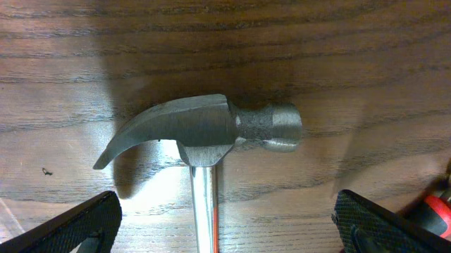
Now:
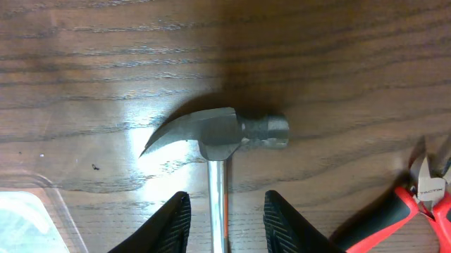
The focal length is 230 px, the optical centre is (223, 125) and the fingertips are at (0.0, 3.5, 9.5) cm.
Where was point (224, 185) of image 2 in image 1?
[213, 195]
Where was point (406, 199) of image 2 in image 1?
[441, 211]
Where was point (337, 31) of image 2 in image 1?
out of view
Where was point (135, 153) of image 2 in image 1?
[97, 154]
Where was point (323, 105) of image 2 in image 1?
[345, 91]
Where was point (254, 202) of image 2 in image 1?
[250, 213]
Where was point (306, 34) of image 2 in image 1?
out of view
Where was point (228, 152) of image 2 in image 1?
[217, 155]
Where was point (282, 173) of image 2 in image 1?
[287, 179]
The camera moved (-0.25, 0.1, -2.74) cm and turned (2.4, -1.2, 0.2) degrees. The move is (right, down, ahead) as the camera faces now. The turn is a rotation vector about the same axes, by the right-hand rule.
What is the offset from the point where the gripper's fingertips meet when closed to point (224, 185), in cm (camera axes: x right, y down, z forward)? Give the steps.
Match in image 1: (213, 195)
Lens distortion: small
Without the rotation = (213, 195) rotated by (-2.4, 1.2, -0.2) degrees = (218, 206)
Shift in y = 206 - 185 = 21 px
Pixels from centre = 206 - 125 = 81 px
Depth = (focal length · move down - pixels from centre · move ahead) / shift = (230 · 0.1 - 81 · (-2.74)) / 21 = (23 - (-221.94)) / 21 = 244.94 / 21 = 11.7 cm
Right of the camera = (x - centre x) · depth / focal length = (224 - 223) · 11.7 / 230 = 0.1 cm
Down from the camera = (y - centre y) · depth / focal length = (185 - 125) · 11.7 / 230 = 3.1 cm
From the fingertips = (right, down, depth) - fingertips = (0.1, 3.1, 11.7) - (0.0, 3.5, 9.5) = (0.1, -0.4, 2.2) cm
Between the fingers? no
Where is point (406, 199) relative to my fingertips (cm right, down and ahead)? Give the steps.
Match in image 1: (441, 211)
Lens distortion: small
Without the rotation = (441, 211) rotated by (-2.4, 1.2, -0.2) degrees = (455, 223)
Shift in x = 455 - 406 = 49 px
Pixels from centre = 455 - 223 = 232 px
Depth = (focal length · move right - pixels from centre · move ahead) / shift = (230 · (-0.25) - 232 · (-2.74)) / 49 = (-57.5 - (-635.68)) / 49 = 578.18 / 49 = 11.8 cm
Right of the camera ≈ 9.5 cm
Down from the camera ≈ 3.9 cm
From the fingertips = (right, down, depth) - fingertips = (9.5, 3.9, 11.8) - (0.0, 3.5, 9.5) = (9.5, 0.4, 2.3) cm
Between the fingers? no
